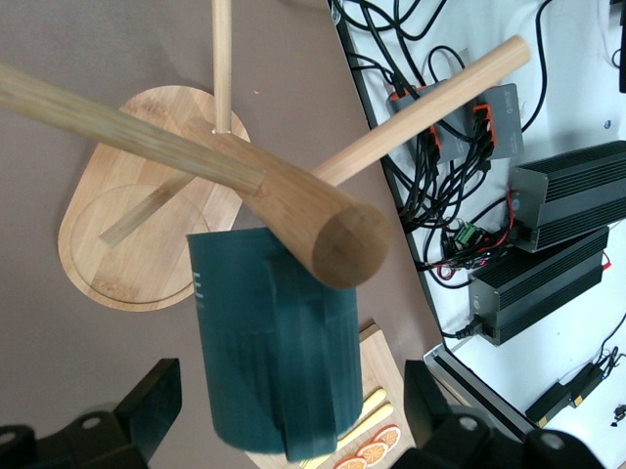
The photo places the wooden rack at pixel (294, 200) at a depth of 11.0cm.
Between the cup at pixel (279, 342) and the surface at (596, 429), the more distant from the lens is the surface at (596, 429).
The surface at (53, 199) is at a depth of 31.5cm.
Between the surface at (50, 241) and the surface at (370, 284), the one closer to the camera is the surface at (50, 241).
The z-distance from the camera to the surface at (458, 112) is 41.2cm.
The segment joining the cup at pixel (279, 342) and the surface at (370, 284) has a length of 37.4cm.
